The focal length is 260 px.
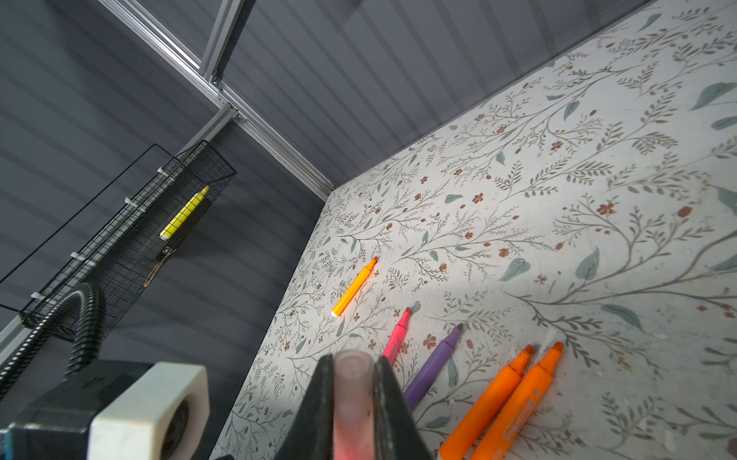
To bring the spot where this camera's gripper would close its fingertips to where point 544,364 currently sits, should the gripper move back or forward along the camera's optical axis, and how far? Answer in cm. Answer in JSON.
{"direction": "forward", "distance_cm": 11.3}

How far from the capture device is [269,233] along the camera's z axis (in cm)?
74.4

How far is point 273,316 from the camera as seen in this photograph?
691 millimetres

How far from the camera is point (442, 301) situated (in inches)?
12.58

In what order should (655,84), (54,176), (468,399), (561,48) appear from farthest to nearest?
(54,176) → (561,48) → (655,84) → (468,399)

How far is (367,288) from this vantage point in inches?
17.41

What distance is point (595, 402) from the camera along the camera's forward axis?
0.18 m

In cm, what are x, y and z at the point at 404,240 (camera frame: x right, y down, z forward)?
(8.3, 2.5, 44.2)

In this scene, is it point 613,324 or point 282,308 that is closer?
point 613,324

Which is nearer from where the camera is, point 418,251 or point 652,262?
point 652,262

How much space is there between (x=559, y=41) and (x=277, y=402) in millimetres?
749

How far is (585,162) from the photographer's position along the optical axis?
286 mm

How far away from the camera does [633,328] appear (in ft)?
0.62

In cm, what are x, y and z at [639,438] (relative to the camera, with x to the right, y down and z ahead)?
(17.9, 12.6, 16.2)

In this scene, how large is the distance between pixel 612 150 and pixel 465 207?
0.16m

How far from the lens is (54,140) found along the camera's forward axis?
49.9 cm

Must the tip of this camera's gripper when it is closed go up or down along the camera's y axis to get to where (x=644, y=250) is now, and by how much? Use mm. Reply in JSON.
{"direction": "up", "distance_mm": 30}

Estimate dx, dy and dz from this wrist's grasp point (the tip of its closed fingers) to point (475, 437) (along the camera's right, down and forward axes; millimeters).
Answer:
(103, 118, 123)

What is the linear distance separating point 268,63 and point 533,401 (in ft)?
2.47

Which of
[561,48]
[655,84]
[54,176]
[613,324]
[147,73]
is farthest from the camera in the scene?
[147,73]

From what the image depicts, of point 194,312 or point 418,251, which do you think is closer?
point 418,251

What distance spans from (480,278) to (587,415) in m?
0.14

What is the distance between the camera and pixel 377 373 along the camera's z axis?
0.08 metres

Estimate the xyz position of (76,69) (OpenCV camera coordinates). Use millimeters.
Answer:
(-590, -308, 546)

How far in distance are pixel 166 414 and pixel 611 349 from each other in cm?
27.8

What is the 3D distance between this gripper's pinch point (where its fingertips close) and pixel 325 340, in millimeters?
377

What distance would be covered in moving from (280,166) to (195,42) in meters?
0.35
